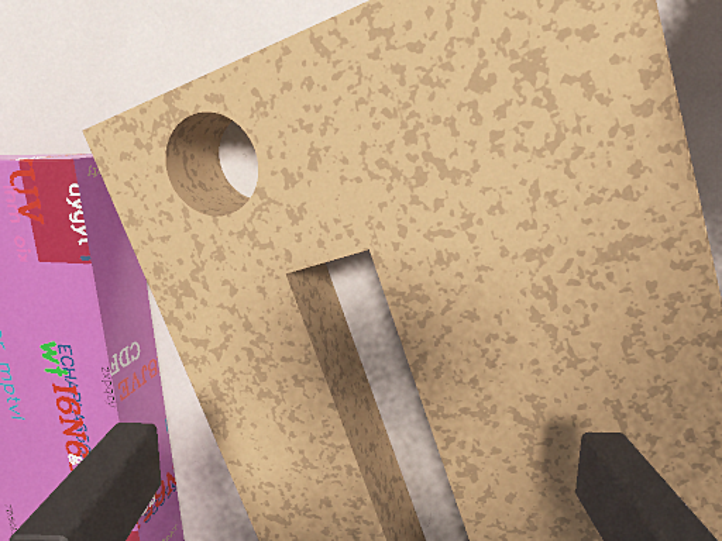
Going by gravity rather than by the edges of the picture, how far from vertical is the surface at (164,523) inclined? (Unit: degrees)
0 deg
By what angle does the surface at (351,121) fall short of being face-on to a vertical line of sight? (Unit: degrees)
0 deg
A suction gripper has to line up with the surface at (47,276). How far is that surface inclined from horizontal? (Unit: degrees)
0 deg
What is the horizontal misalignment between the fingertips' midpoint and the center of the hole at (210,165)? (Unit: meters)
0.085m
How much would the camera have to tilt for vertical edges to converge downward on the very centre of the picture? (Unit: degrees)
22 deg
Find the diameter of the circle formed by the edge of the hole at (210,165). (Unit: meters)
0.031m
